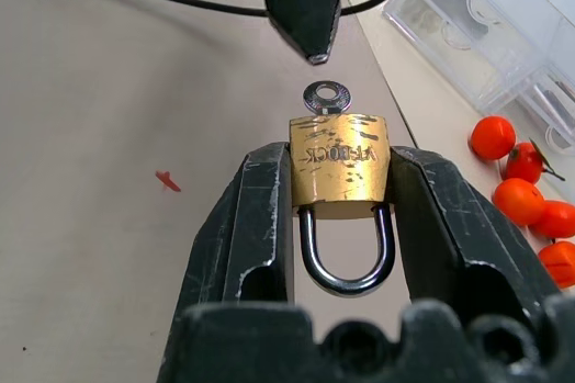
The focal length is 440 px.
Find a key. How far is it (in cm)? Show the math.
Pixel: (326, 98)
Edges: (303, 97), (350, 97)
Apparent size = 350 - 303 = 47 px
True size ~ 1.2 cm
Depth = focal length * true size / apparent size = 440 * 1.2 / 47 = 11.2 cm
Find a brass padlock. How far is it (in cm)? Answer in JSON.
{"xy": [339, 167], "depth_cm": 9.2}
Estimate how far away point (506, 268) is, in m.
0.061
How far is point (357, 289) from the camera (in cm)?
8.5
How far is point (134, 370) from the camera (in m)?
0.172
